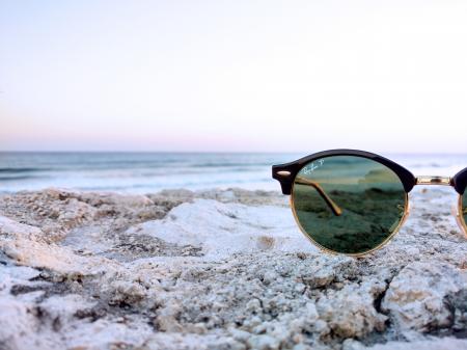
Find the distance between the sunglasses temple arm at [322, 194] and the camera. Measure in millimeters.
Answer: 302 mm
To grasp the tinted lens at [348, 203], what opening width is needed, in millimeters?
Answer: 55 mm
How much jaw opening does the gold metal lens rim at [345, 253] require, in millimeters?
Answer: 47 mm
